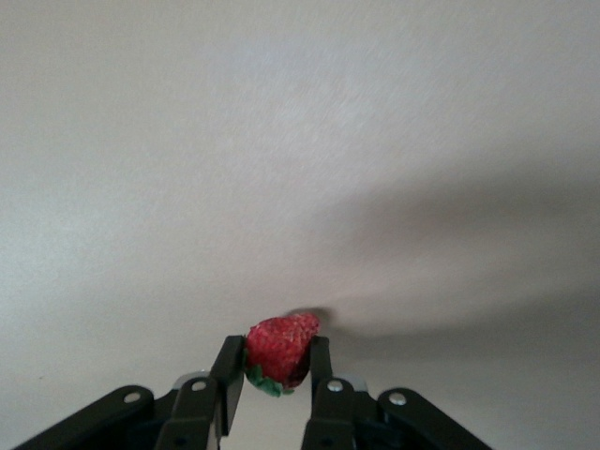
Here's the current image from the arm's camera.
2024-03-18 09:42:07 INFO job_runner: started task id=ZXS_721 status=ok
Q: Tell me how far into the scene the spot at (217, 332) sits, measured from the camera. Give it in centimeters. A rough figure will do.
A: roughly 20 cm
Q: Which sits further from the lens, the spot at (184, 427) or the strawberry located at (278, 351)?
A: the strawberry located at (278, 351)
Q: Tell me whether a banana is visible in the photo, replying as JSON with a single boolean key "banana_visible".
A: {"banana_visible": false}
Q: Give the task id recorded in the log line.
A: ZXS_721
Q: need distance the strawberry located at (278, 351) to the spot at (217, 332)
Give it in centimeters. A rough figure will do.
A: roughly 6 cm
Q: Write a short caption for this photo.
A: Strawberry held in a black gripper
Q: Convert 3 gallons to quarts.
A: 12 quarts
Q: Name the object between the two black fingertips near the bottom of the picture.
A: It is a red strawberry with green leaves.
